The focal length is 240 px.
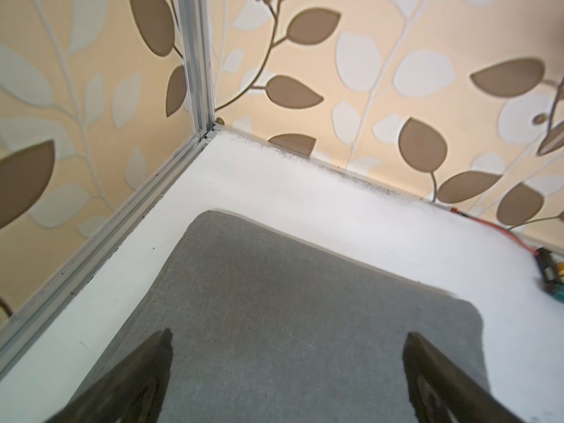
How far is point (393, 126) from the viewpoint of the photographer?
410mm

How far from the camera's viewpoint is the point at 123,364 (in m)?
0.07

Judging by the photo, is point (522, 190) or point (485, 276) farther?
point (522, 190)

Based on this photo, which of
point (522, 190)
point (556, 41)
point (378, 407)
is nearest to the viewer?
point (378, 407)

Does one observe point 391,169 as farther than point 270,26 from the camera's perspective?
Yes

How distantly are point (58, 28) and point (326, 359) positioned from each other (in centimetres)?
40.5

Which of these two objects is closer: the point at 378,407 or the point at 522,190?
the point at 378,407

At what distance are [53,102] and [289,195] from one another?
0.31 m

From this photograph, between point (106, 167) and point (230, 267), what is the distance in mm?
228

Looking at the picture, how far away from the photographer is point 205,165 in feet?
1.37

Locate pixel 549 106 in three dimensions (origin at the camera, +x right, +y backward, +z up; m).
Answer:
(0.381, -0.326, 0.140)

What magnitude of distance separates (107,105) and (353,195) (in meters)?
0.39

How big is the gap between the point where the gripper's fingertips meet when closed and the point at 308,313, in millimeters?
172

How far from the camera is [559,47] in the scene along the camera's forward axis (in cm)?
28.4

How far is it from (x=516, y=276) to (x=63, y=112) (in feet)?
2.20

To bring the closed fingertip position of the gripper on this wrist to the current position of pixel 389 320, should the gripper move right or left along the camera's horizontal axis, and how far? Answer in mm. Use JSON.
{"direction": "right", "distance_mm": 121}

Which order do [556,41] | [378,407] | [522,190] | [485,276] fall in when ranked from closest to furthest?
[378,407] → [556,41] → [485,276] → [522,190]

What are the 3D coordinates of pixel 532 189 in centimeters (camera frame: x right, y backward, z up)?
(44.7, -40.8, 3.6)

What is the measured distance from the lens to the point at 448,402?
6.8 centimetres

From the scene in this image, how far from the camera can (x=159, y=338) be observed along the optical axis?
88 mm

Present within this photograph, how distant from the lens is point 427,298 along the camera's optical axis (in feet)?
0.96

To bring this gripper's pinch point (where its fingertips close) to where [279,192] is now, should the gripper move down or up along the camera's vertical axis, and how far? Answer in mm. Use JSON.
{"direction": "up", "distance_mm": 81}

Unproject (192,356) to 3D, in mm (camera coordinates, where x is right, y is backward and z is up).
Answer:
(-82, -221, -125)

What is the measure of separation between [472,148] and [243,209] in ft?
1.31

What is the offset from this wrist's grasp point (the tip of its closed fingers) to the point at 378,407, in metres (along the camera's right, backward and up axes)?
(0.088, -0.124, -0.121)

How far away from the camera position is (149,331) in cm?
23.2

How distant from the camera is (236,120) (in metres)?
0.50
